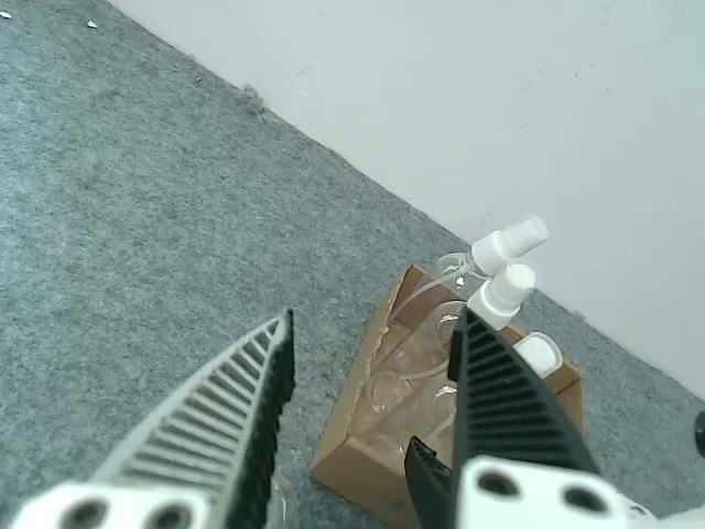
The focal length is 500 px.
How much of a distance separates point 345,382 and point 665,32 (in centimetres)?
35.3

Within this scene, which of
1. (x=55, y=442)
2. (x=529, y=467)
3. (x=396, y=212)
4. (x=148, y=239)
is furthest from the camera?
(x=396, y=212)

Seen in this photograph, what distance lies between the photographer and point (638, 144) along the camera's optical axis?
424 mm

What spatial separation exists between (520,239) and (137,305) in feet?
0.723

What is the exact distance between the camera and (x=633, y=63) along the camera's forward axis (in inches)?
15.48

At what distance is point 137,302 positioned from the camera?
282 mm

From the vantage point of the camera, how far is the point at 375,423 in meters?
0.299

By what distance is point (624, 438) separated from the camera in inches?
14.97

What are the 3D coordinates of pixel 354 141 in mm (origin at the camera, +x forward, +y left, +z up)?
(478, -4, 122)

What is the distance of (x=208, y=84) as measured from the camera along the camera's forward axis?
43.4 cm

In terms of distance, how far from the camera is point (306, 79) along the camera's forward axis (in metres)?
0.502

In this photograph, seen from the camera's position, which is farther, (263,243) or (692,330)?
(692,330)

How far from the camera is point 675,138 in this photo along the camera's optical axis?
16.16 inches

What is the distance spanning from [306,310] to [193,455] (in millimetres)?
244

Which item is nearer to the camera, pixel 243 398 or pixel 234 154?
pixel 243 398

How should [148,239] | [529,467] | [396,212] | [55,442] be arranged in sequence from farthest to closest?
1. [396,212]
2. [148,239]
3. [55,442]
4. [529,467]

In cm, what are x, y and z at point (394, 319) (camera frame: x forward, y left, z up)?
(34.4, -3.1, -3.5)

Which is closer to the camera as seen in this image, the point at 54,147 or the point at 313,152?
the point at 54,147

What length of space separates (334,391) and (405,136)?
0.289 meters

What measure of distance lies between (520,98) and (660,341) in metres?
0.284

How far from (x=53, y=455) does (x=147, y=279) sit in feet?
0.349

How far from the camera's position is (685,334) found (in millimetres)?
498

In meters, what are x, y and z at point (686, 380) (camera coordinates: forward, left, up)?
(0.509, -0.344, -0.115)
